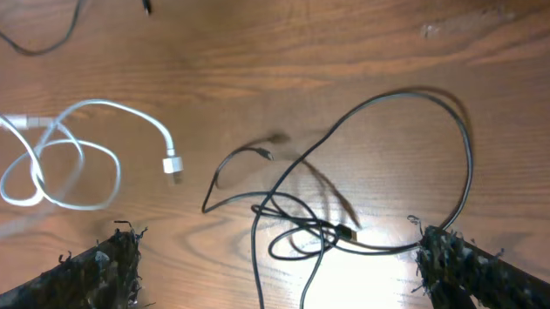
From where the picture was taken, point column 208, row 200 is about 43.7 cm away.
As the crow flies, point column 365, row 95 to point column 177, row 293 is 43.6 cm.
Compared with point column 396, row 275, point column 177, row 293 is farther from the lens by 13.2 cm.
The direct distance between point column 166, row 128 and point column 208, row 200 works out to 13.5 cm.
